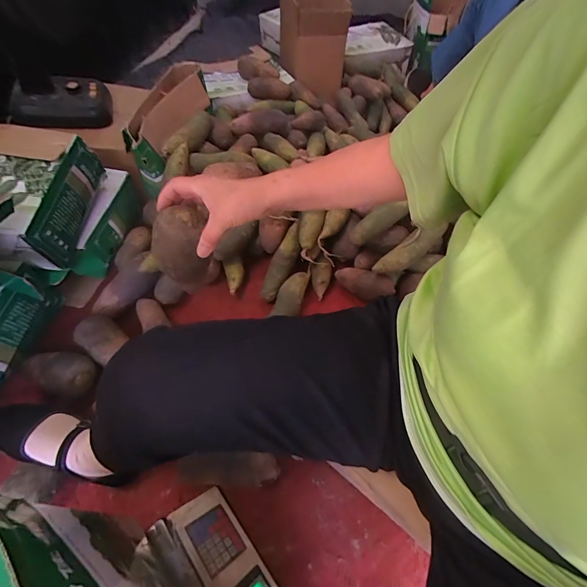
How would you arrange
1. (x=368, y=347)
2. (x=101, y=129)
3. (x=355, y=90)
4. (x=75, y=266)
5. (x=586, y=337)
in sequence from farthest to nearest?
(x=355, y=90) → (x=101, y=129) → (x=75, y=266) → (x=368, y=347) → (x=586, y=337)

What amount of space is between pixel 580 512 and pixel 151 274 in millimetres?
783

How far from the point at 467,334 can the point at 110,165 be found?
97.3 cm

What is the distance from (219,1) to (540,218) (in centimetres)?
224.2

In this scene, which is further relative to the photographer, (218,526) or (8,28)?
(8,28)

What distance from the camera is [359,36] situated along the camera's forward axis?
1504 millimetres

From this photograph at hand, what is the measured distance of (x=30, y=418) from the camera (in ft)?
1.884

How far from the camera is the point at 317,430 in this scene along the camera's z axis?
0.328 meters

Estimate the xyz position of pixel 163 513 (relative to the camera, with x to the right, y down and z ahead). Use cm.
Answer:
(-22.7, 38.4, 58.7)

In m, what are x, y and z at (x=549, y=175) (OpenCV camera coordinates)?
(0.143, -0.066, 0.181)

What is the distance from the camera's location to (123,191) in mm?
858

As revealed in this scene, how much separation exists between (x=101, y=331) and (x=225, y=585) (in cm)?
49.3

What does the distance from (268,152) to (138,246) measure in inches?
17.70

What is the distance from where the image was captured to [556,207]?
180 millimetres

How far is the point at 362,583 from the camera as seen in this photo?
1.723 feet

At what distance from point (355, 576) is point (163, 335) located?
0.514 metres

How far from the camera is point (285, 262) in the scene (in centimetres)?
81.3

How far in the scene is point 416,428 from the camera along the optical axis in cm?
30.7

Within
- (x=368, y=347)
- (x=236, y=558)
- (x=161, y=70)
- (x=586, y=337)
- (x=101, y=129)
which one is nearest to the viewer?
(x=586, y=337)

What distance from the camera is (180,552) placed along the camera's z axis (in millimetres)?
464

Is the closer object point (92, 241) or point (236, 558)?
point (236, 558)

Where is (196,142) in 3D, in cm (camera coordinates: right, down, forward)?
(-27.2, -42.9, 93.0)

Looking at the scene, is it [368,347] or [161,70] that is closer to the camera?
[368,347]
